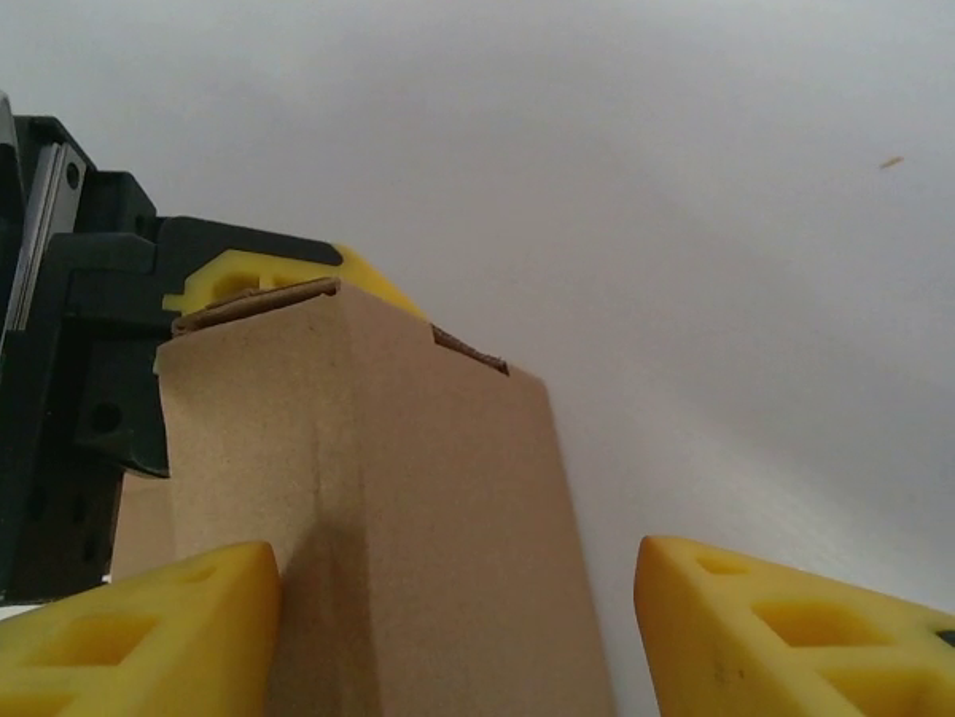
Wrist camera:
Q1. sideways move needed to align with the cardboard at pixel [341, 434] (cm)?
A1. left: 1.8

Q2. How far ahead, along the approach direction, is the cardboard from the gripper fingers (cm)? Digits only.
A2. 1.4

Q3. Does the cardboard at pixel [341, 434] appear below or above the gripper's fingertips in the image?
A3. above

